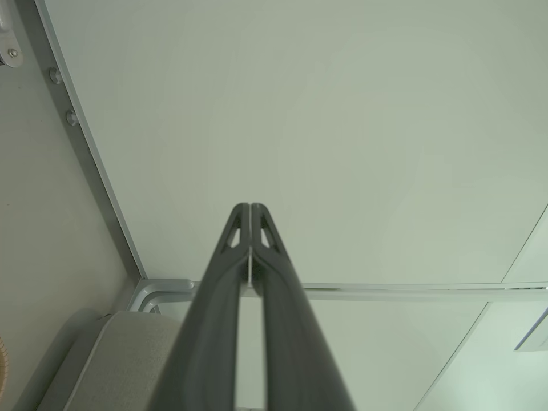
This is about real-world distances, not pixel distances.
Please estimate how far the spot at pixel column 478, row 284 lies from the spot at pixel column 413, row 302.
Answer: ~18.6 cm
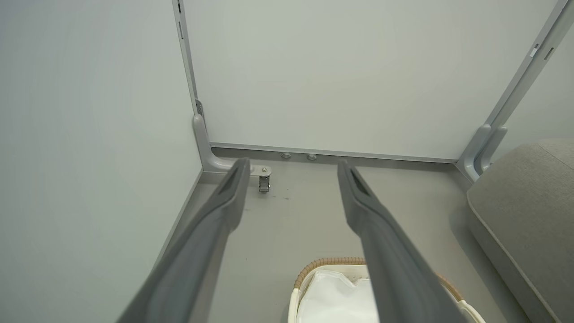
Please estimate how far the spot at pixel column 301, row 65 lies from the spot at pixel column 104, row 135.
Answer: ~48.2 cm
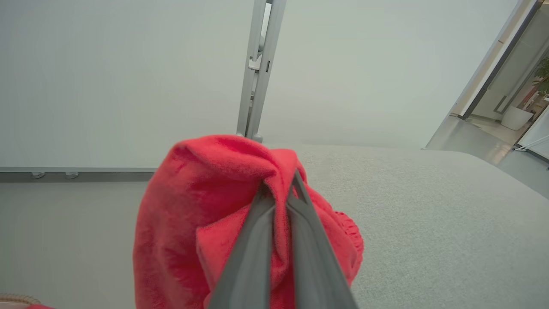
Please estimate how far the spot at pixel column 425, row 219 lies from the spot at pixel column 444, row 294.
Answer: ~14.4 cm
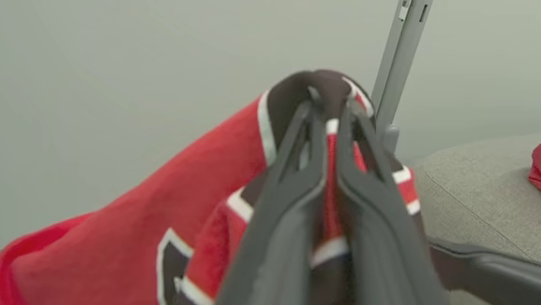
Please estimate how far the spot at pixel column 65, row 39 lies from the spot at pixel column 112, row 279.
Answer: ~50.9 cm
